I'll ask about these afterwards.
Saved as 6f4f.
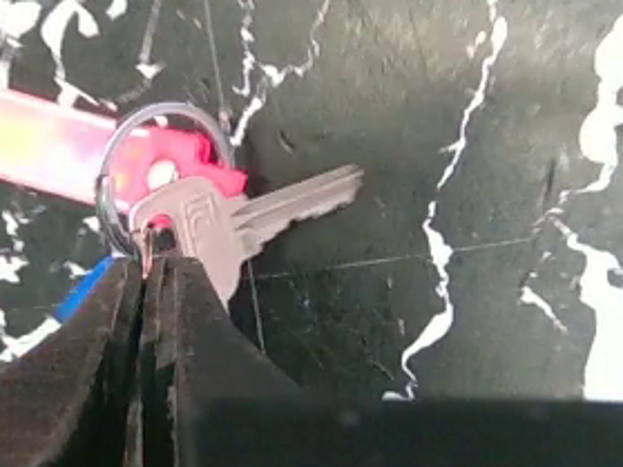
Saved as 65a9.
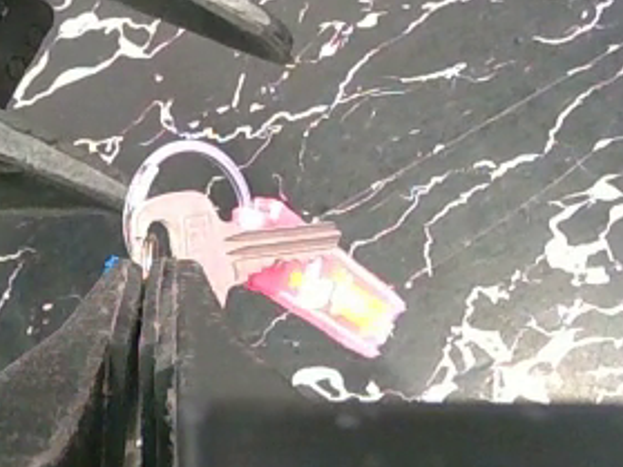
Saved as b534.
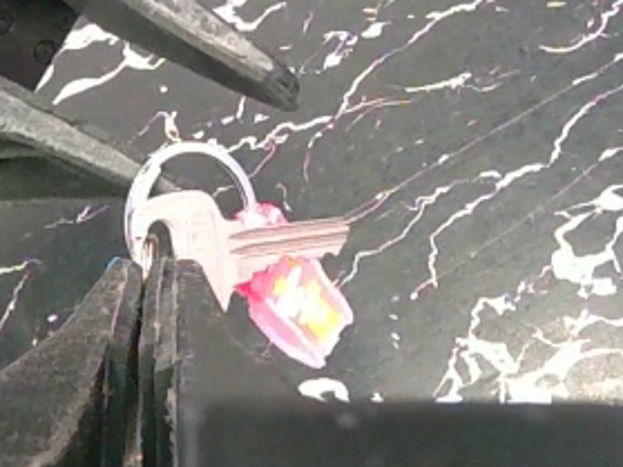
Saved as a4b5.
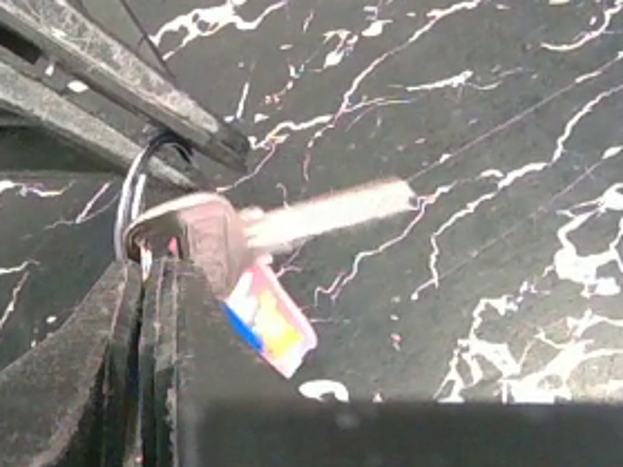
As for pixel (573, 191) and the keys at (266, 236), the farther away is pixel (573, 191).
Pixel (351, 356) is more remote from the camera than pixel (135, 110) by 197 mm.
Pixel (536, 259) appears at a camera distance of 351 mm.
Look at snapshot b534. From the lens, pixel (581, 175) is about 361 mm away.
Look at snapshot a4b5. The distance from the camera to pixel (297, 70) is 397 mm.
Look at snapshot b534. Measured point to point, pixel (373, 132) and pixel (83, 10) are 211 mm apart.
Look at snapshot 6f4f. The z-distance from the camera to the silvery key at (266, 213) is 184 mm.
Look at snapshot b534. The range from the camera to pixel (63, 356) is 95 mm.
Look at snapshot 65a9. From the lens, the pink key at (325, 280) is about 197 mm away.
